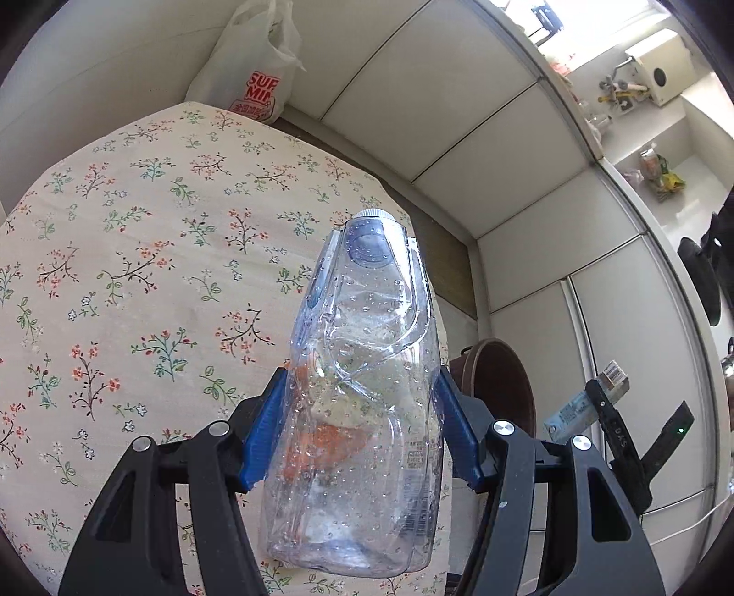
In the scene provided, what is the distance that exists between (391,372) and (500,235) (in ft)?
3.730

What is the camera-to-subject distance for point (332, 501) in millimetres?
74

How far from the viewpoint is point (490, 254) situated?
105.3 cm

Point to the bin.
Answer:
[500,390]

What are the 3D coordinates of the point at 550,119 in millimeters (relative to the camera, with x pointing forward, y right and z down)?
(633, 631, -617)

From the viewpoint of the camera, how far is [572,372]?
23.41 inches

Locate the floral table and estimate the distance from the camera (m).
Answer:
(138, 275), 0.193 m

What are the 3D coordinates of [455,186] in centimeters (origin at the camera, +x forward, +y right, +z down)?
(95.6, 35.0, -44.1)

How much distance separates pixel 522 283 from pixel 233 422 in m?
0.998

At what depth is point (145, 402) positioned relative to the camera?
0.162 m

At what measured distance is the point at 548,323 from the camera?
72.5cm

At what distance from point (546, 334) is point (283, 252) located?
779mm

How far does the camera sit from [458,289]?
1.037 meters

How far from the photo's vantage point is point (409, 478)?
0.262ft

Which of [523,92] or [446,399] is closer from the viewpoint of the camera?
[446,399]

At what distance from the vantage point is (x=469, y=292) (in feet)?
3.553

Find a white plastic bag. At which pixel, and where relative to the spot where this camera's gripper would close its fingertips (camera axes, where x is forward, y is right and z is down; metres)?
[253, 74], offset (0.364, -0.274, -0.613)

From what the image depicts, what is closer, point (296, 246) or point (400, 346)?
point (400, 346)

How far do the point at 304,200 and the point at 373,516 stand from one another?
0.361m

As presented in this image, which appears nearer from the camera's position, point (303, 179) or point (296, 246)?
point (296, 246)

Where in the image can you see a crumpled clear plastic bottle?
[363,367]
